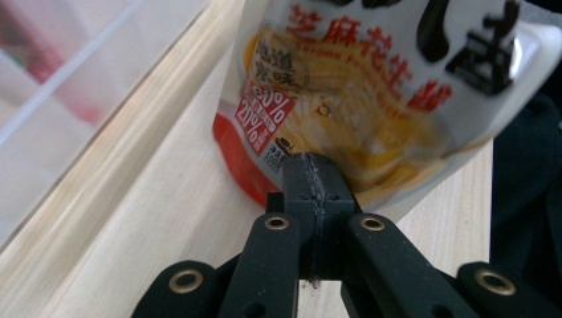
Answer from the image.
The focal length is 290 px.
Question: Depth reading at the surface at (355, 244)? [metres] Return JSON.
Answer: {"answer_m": 0.065}

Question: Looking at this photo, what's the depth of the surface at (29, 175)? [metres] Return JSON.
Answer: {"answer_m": 0.113}

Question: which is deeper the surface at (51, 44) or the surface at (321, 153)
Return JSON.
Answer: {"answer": "surface at (51, 44)"}

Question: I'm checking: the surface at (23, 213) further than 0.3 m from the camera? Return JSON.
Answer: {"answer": false}

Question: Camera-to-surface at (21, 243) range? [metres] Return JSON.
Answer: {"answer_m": 0.126}

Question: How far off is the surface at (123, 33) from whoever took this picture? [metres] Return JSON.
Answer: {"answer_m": 0.126}

